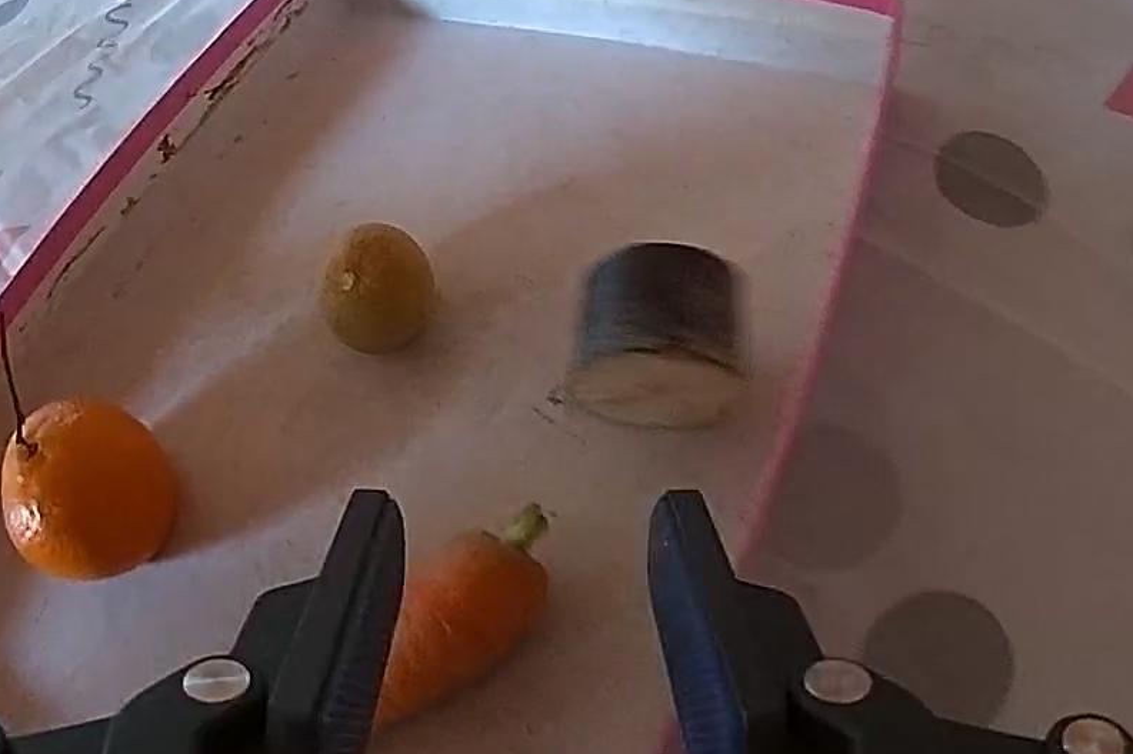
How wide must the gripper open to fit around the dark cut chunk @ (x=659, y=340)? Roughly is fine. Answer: roughly 32 mm
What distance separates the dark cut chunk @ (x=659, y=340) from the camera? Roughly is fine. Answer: roughly 156 mm
